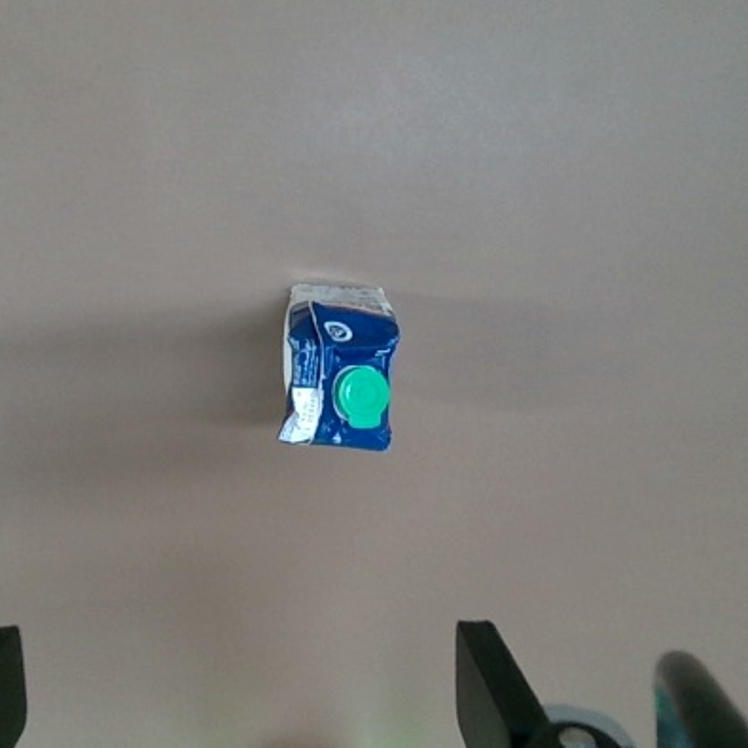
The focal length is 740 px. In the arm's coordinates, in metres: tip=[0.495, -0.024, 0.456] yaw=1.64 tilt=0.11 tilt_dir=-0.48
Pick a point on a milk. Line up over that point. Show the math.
Milk: at (339, 392)
Where the gripper would land: (292, 377)
Error right in the image: about 0.026 m
Error up in the image: about -0.009 m
Image right, in the arm's axes = (cos(yaw), sin(yaw)) = (cos(1.64), sin(1.64)) = (-0.069, 0.998)
Image up, in the arm's axes = (-sin(yaw), cos(yaw)) = (-0.998, -0.069)
Move = error right * image right + error up * image up = 0.026 * (-0.069, 0.998) + (-0.009) * (-0.998, -0.069) = (0.007, 0.027) m
Target = tip + move = (0.495, -0.024) + (0.007, 0.027) = (0.502, 0.003) m
Length of the move = sqrt(0.007^2 + 0.027^2) = 0.028 m
Lined up already (within 0.02 m)? 0.028 >= 0.02, so no
